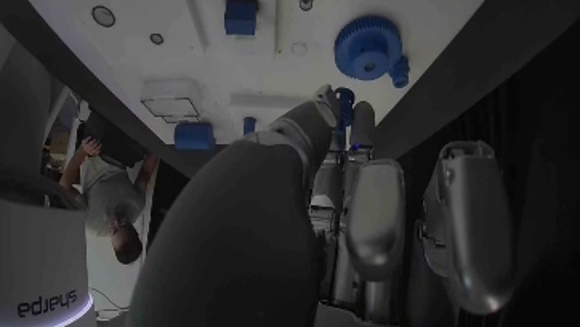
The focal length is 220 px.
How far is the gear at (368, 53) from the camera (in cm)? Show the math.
Actual size ≈ 4.7 cm
Edges: (368, 16), (368, 79)
Size in the image = 79 - 16 = 63 px
Distance from the camera = focal length * actual size / size in the image = 220 * 4.7 / 63 = 16.4 cm
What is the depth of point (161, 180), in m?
1.58
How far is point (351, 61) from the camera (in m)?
0.17
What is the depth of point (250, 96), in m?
0.26
